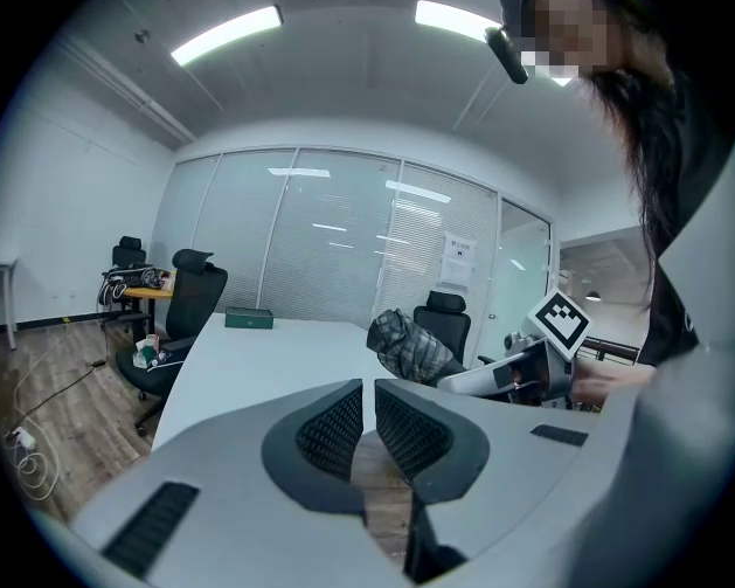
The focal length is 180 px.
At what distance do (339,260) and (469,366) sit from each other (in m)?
1.614

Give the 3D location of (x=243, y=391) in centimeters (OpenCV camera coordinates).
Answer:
(-30.9, 24.3, 35.5)

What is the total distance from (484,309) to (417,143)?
1817mm

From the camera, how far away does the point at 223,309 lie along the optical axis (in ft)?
4.868

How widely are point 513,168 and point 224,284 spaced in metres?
3.045

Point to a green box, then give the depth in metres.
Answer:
(248, 318), 0.765 metres

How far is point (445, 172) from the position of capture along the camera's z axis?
57.51 inches

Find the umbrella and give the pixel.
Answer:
(408, 344)

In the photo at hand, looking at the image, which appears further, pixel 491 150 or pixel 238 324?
pixel 491 150

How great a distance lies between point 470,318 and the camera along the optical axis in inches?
54.47

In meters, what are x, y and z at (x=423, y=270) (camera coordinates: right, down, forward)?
(0.495, -0.207, 1.510)

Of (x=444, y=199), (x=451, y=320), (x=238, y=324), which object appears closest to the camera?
(x=238, y=324)

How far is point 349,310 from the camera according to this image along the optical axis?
1514 millimetres

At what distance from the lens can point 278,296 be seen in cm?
149.7

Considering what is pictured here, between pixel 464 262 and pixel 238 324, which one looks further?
pixel 464 262

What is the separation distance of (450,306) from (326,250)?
45.26 inches

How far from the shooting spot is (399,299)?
4.973ft

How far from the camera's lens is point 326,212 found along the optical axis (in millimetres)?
1480

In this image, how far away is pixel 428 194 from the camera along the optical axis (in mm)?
1487
